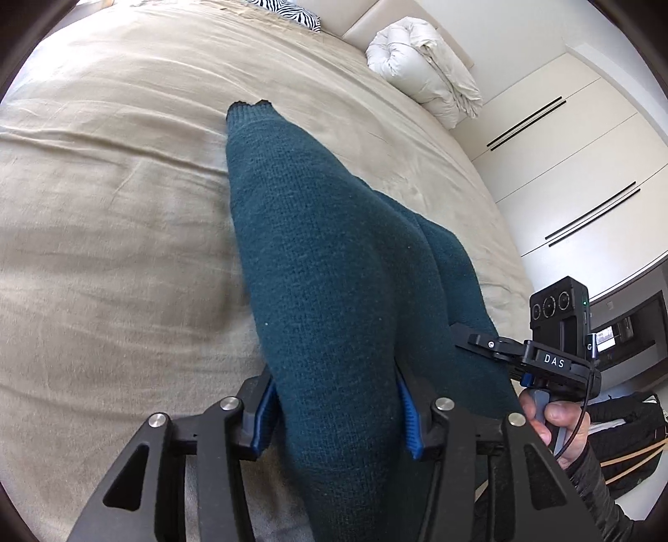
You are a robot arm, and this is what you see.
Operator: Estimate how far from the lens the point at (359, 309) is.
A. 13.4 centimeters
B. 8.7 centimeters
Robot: B
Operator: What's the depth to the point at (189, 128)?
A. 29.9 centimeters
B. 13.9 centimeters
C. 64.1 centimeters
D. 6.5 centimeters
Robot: B
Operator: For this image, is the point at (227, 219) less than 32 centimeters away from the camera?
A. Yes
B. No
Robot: A
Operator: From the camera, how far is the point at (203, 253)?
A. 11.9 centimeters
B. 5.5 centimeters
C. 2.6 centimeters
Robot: A
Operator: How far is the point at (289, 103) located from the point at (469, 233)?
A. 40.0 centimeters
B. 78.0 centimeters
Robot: A
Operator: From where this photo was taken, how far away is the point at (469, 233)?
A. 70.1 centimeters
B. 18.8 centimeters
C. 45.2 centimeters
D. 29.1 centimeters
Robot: C
